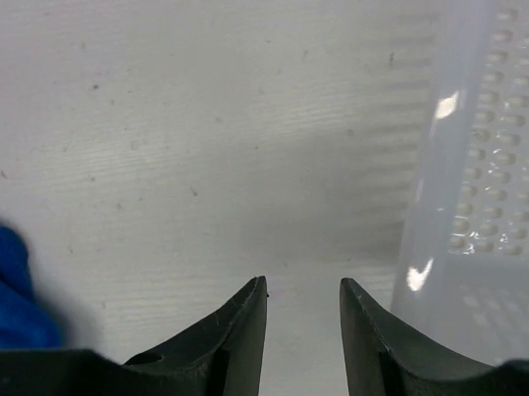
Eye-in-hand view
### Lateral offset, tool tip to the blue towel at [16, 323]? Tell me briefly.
Roughly 15.7 centimeters to the left.

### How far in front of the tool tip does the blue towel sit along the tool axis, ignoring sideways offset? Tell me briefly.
About 1.7 centimeters, forward only.

